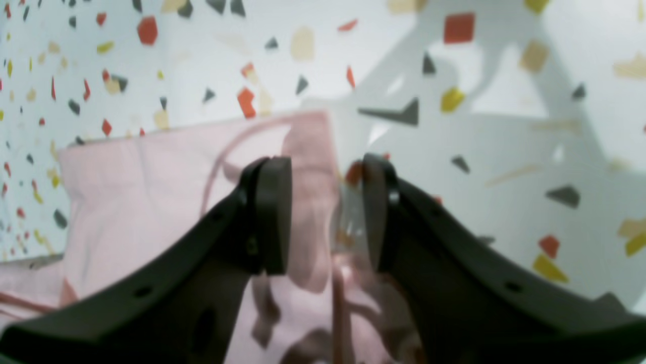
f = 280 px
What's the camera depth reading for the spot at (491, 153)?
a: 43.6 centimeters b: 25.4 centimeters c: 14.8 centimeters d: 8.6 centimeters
d
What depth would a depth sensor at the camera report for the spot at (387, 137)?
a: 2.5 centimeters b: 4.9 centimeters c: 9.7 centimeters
c
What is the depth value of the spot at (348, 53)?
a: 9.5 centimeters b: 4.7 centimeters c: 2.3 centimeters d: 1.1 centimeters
a
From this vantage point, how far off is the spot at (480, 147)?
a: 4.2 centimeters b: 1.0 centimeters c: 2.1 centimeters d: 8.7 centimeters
d
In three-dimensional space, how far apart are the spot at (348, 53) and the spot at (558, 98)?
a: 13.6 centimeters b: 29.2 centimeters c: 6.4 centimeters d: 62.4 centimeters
c
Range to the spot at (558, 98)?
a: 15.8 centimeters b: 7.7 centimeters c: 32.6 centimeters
b
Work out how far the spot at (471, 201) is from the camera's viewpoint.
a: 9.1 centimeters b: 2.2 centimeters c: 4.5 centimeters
a
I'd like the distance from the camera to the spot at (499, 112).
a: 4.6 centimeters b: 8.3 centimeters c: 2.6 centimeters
b
